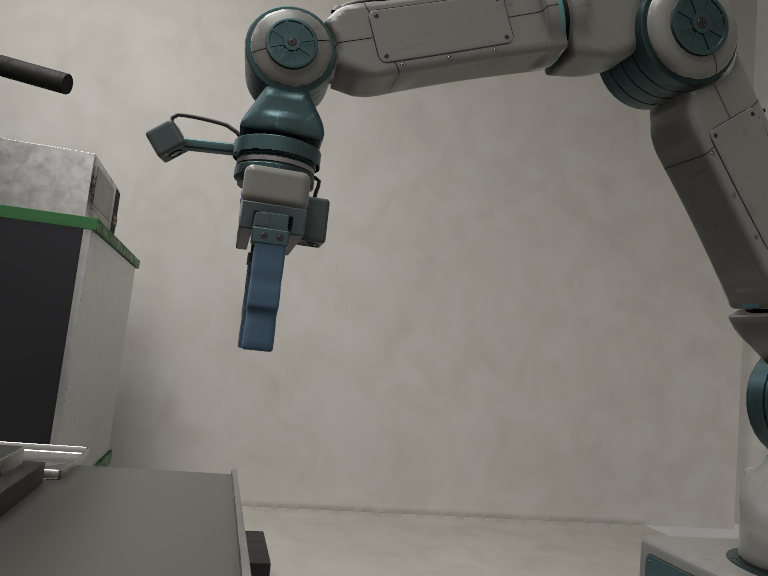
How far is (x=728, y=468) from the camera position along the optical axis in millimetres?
5722

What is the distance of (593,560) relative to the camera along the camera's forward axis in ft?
13.896

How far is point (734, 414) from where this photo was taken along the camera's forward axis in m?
5.782

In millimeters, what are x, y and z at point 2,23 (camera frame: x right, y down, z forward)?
(-2673, -1853, 4564)

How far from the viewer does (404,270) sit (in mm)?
5139

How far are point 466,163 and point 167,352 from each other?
2.760 metres

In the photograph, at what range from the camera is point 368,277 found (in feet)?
16.612

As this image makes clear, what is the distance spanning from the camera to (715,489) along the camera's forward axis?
5673 mm

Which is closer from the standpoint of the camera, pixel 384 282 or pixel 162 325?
pixel 162 325

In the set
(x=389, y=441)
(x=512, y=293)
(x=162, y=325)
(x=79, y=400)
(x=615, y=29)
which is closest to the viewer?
(x=615, y=29)

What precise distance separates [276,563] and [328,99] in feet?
11.030

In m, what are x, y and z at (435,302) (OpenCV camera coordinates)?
(0.410, 0.115, 5.181)

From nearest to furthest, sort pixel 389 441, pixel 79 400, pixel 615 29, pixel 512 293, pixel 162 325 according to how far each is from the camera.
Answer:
pixel 615 29 < pixel 79 400 < pixel 162 325 < pixel 389 441 < pixel 512 293

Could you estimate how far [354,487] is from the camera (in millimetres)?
4907

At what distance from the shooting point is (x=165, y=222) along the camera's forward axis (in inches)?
186.03

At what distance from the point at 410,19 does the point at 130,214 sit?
4540 millimetres

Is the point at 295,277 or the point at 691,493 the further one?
the point at 691,493

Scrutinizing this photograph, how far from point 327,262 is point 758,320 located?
4.453 m

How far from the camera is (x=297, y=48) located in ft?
1.629

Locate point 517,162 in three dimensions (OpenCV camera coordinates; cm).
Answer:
(111.8, -105.1, 545.7)

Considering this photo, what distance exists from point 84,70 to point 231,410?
266.3 cm

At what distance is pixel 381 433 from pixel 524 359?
4.355 ft
